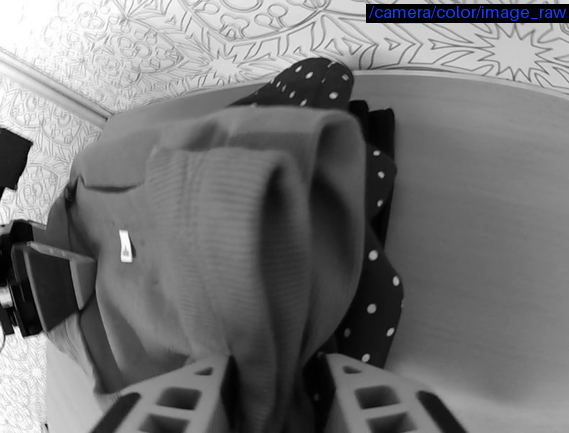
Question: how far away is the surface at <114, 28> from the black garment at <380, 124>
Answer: 0.256 metres

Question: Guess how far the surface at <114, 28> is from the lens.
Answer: 0.202 metres

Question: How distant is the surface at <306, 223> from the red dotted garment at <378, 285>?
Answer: 0.040 metres

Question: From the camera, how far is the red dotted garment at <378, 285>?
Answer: 0.095 metres

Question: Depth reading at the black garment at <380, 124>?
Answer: 0.139 metres

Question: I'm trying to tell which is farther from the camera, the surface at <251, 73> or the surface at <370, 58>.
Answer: the surface at <251, 73>

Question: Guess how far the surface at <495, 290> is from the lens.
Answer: 0.099 metres

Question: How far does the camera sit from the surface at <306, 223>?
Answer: 0.072 metres

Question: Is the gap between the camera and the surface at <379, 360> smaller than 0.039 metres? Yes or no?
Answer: no

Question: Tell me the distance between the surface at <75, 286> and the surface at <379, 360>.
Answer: 0.187 metres

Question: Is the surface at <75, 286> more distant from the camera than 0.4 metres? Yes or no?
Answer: no

